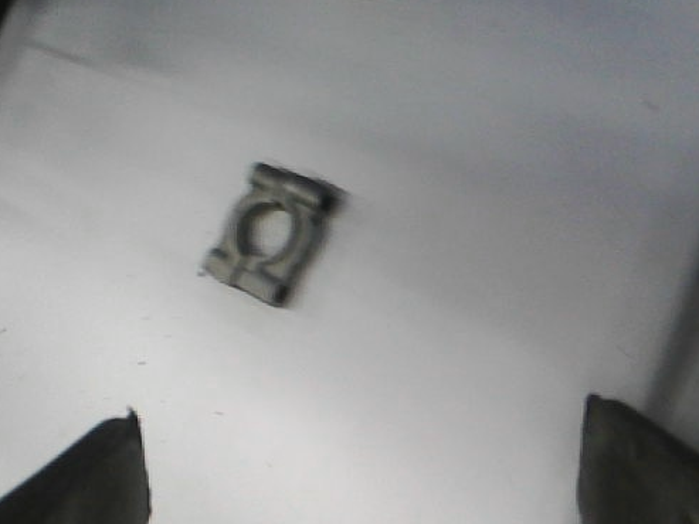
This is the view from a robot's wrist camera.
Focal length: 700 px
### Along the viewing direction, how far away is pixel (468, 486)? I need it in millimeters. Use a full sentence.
Pixel (468, 486) sits 236 mm from the camera.

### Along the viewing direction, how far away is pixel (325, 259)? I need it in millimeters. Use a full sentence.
From the lens, pixel (325, 259) is about 281 mm away.

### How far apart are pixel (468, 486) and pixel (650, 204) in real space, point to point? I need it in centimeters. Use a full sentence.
The segment joining pixel (468, 486) and pixel (650, 204) has a length of 11.2 cm.

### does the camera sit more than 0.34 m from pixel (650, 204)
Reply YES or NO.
NO.

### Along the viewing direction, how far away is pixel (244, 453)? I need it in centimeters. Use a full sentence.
The range from the camera to pixel (244, 453) is 27.5 cm.

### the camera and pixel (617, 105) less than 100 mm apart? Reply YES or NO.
NO.

